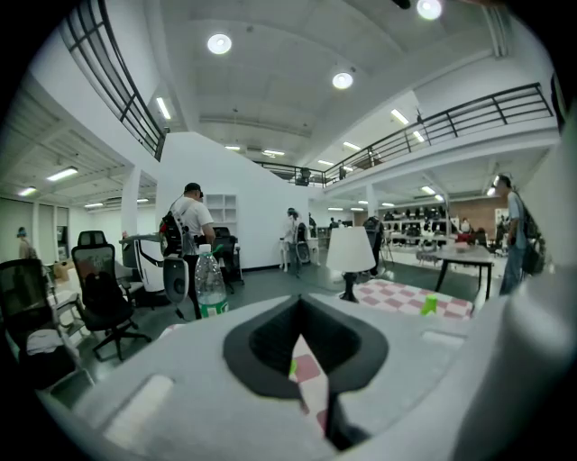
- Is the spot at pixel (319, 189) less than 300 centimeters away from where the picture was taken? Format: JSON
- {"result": false}
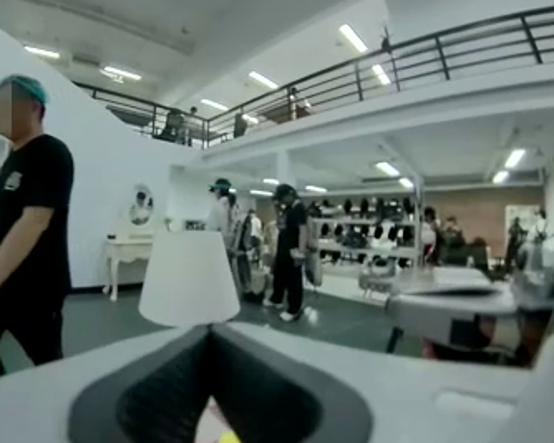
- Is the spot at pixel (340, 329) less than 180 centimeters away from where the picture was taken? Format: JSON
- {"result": false}
